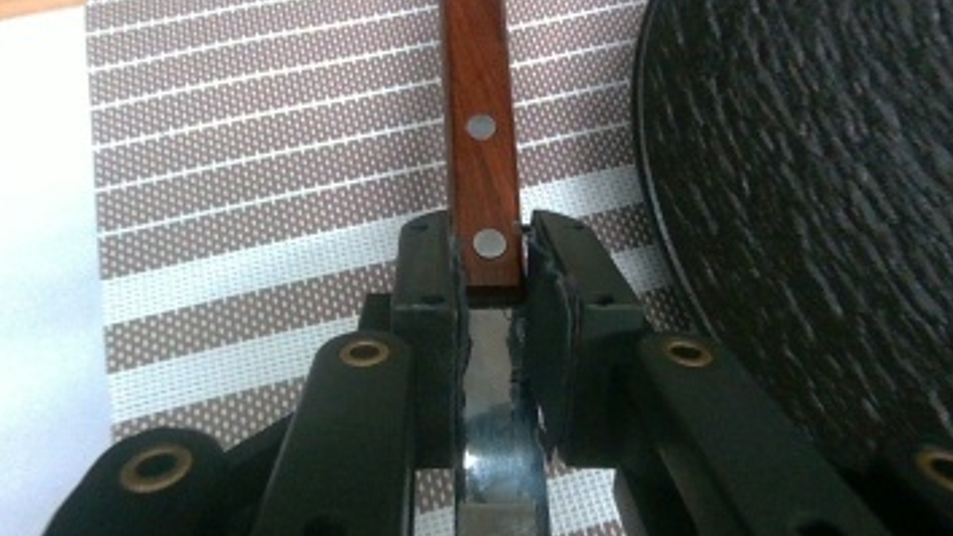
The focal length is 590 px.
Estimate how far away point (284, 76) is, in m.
0.163
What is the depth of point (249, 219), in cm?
14.6
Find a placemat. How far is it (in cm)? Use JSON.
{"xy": [267, 103], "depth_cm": 15.9}
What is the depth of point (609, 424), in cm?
7.8
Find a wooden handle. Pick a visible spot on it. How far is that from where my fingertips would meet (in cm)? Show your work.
Where the fingertips would meet: at (486, 281), depth ≈ 11.4 cm
Wooden handle: at (472, 30), depth ≈ 11.6 cm
Ahead = object depth - fingertip depth = 11.6 - 11.4 = 0.2 cm
Right of the fingertips ≈ -0.2 cm
Down from the fingertips ≈ -4.9 cm
Distance = √(ahead² + right² + down²) = √(0.2² + (-0.2)² + (-4.9)²) = 4.9 cm
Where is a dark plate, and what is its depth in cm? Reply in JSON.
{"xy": [822, 57], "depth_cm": 15.4}
